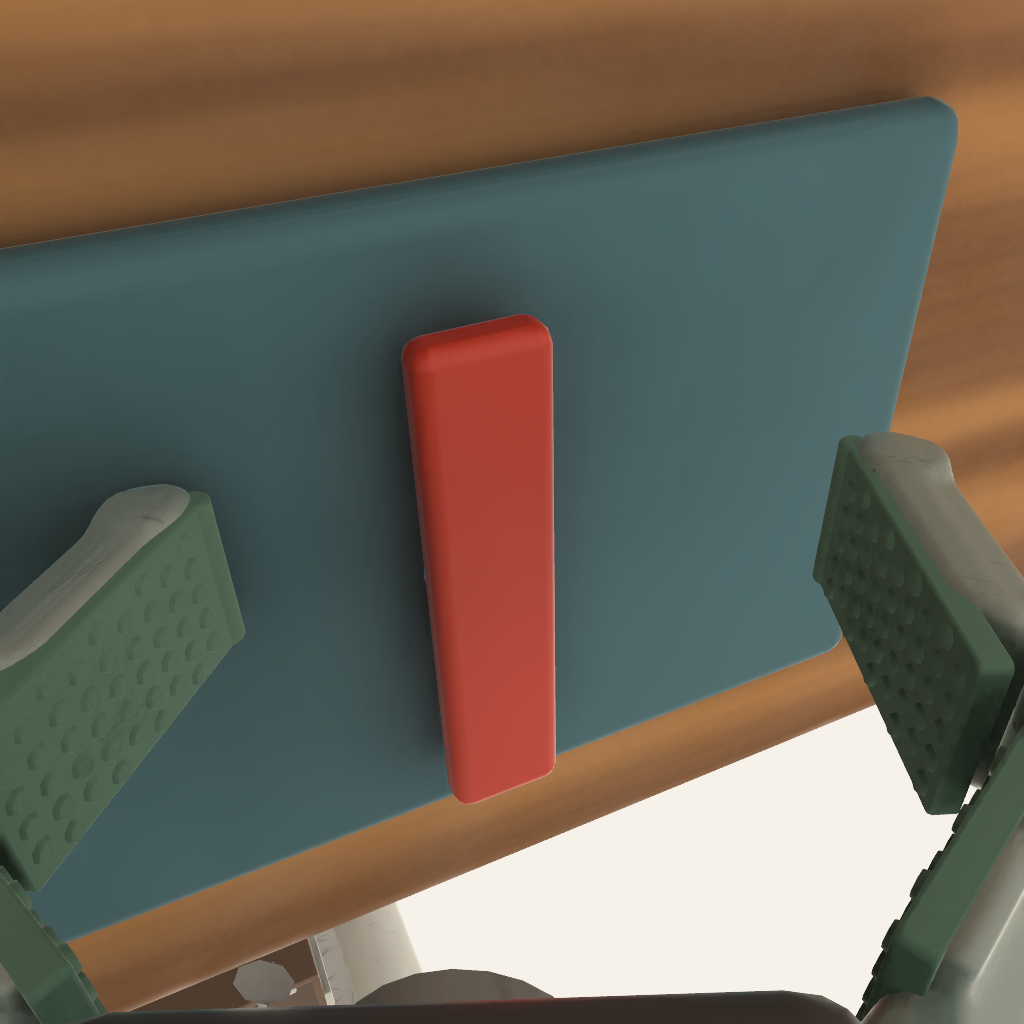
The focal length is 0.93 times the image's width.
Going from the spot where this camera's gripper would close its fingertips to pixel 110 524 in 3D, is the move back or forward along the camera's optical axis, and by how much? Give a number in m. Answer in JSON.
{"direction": "back", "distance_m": 0.020}

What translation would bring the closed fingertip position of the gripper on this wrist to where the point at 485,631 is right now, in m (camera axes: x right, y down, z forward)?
(-0.002, 0.017, 0.011)

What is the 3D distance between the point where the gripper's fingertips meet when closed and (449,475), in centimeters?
1.2

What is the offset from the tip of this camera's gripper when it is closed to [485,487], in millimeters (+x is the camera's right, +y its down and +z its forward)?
(-1, -5, -4)

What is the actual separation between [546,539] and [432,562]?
17mm

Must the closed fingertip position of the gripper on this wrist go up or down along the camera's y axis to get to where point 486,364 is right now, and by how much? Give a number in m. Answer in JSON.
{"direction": "up", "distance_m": 0.020}

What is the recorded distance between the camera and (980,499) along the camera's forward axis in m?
0.229

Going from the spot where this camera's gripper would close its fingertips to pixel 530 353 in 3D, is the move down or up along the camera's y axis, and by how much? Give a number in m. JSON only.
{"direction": "up", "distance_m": 0.022}

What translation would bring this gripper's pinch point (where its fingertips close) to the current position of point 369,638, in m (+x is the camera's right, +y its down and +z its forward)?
(-0.021, 0.019, 0.020)

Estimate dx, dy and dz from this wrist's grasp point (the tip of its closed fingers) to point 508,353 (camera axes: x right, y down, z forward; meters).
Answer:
(0.002, -0.021, -0.014)

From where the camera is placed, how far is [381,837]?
0.670 ft

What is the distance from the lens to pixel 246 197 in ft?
0.404

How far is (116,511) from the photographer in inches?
4.67

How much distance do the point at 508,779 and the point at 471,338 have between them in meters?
0.085

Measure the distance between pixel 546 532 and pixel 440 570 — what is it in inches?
0.66

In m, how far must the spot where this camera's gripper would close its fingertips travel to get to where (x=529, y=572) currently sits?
0.012

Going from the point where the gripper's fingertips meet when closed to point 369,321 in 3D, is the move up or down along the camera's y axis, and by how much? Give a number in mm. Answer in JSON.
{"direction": "up", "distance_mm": 26}

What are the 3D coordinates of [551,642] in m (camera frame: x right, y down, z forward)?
(0.006, 0.021, 0.156)

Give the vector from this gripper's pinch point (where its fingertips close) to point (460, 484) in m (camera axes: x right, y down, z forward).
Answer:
(-0.004, -0.005, -0.006)

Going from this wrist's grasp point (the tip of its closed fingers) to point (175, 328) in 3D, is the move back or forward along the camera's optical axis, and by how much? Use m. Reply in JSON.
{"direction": "back", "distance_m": 0.020}
